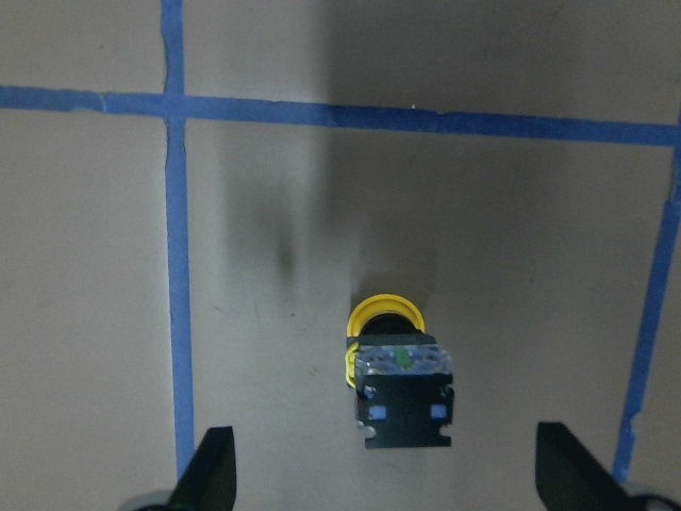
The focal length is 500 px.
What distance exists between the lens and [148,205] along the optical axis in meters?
0.232

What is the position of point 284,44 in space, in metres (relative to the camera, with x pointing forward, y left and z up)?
(0.215, 0.028, 0.091)

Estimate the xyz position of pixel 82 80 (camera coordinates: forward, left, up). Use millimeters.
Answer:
(217, 117, 76)

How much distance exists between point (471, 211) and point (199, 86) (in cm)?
13.7

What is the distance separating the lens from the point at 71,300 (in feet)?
0.796

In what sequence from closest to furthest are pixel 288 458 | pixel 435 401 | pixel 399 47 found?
pixel 435 401, pixel 399 47, pixel 288 458

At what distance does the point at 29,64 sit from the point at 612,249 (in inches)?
11.11

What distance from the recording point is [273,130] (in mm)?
225

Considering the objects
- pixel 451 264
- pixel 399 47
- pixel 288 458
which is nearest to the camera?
pixel 399 47

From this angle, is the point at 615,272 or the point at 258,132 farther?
the point at 615,272

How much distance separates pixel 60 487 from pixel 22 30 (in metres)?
0.231

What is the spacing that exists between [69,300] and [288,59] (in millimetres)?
156

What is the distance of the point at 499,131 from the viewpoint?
9.03 inches

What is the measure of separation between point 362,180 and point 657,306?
0.165m

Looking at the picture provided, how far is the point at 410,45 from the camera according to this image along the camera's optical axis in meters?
0.218

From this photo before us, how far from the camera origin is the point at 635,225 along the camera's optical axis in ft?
0.797

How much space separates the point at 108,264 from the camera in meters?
0.238

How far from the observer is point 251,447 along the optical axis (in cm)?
26.7

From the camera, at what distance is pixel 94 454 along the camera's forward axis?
266 millimetres

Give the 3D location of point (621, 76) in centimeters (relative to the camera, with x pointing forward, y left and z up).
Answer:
(22.5, -12.3, 8.1)

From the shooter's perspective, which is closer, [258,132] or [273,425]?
[258,132]

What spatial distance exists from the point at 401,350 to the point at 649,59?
174 millimetres

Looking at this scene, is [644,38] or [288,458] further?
[288,458]
